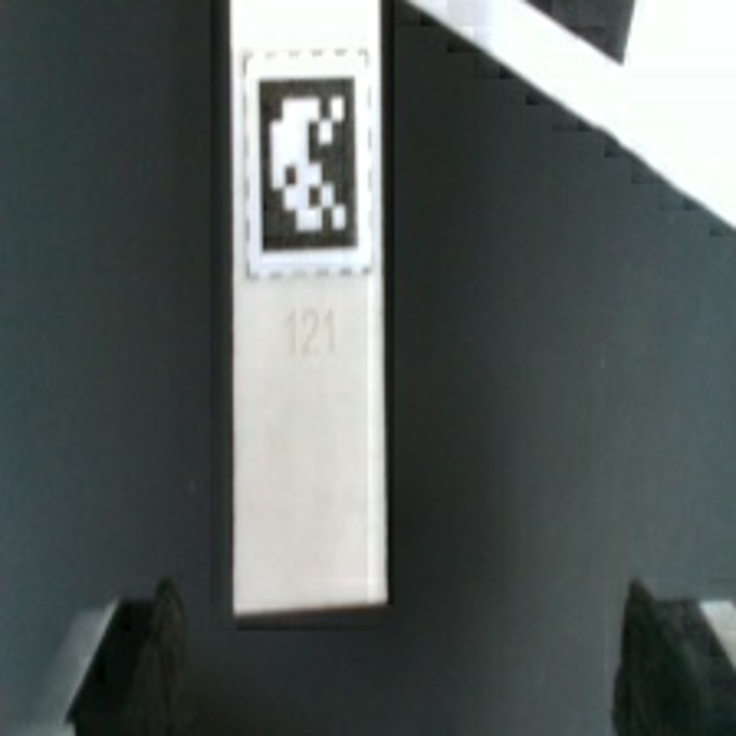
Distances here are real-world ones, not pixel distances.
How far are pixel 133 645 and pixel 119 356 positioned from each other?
0.072 meters

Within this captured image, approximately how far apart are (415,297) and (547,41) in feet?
0.175

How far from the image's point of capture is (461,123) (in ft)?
0.458

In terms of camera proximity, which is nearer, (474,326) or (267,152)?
(267,152)

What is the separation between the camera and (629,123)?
0.142 m

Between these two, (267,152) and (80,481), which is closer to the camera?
(267,152)

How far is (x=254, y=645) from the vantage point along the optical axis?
5.18 inches

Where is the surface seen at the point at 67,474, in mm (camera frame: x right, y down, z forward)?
(-77, 16, 131)

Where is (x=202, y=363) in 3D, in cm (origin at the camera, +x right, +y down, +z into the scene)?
(-4.4, 0.0, 13.4)

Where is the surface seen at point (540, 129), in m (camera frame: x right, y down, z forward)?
(0.045, -0.035, 0.141)

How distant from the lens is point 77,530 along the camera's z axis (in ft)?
0.429

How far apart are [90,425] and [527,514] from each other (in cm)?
11.3

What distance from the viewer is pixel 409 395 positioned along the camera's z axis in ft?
0.447

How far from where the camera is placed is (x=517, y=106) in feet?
0.461

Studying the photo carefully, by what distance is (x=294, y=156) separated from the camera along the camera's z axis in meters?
0.107

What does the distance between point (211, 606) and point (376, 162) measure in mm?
75

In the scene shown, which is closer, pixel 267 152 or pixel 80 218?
pixel 267 152

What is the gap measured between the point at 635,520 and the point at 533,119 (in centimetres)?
6.6

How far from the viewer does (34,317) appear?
13.2cm

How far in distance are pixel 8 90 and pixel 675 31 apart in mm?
178

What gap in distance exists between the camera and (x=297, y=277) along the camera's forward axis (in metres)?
0.106
